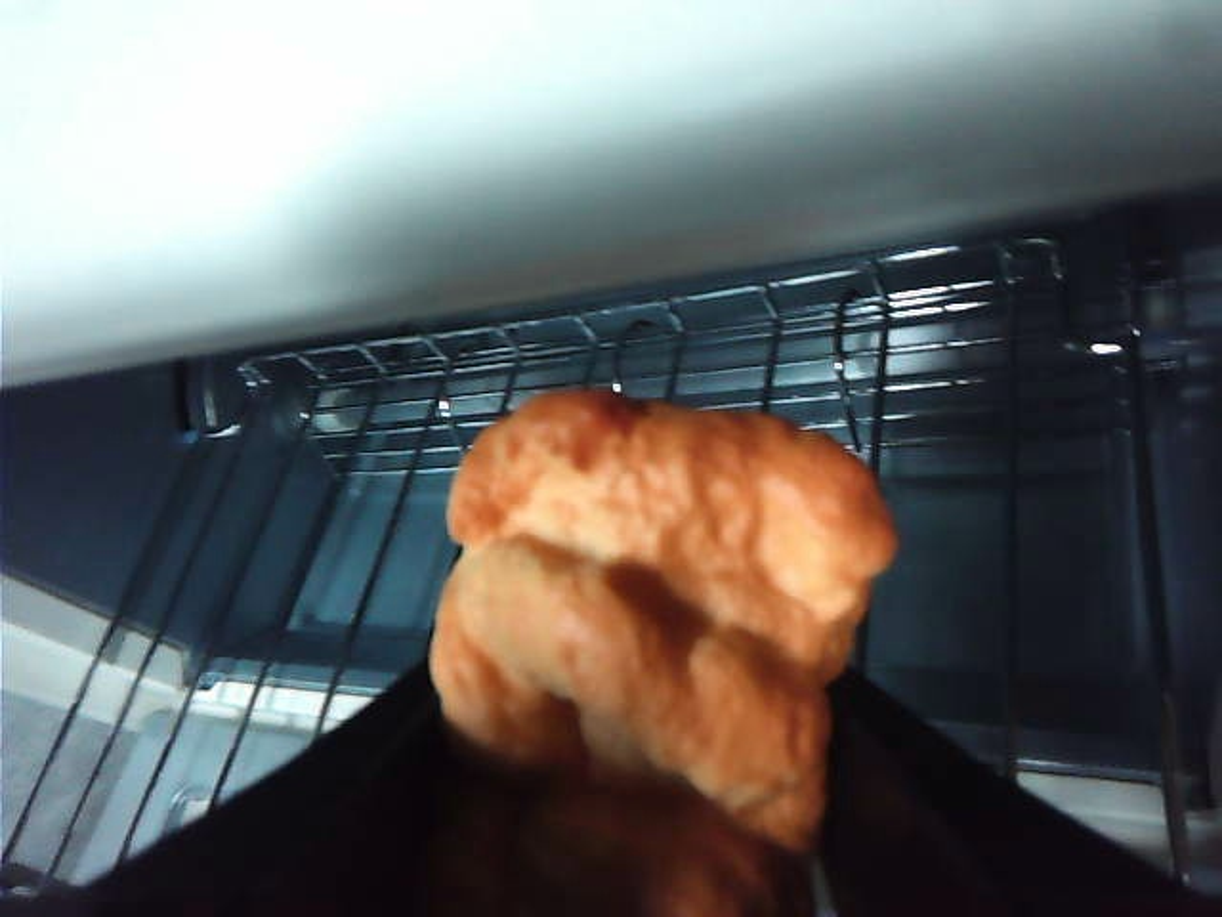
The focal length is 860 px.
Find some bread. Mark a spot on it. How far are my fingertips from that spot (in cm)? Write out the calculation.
Where the fingertips would meet: at (633, 662), depth ≈ 12.3 cm
Bread: at (655, 597), depth ≈ 8.7 cm
Ahead = object depth − fingertip depth = 8.7 − 12.3 = -3.6 cm
Right of the fingertips ≈ 0.2 cm
Down from the fingertips ≈ -1.5 cm
Straight-line distance = √(ahead² + right² + down²) = √((-3.6)² + 0.2² + (-1.5)²) = 3.9 cm
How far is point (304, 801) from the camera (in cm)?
8.0
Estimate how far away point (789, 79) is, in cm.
7.9
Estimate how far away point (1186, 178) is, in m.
0.083
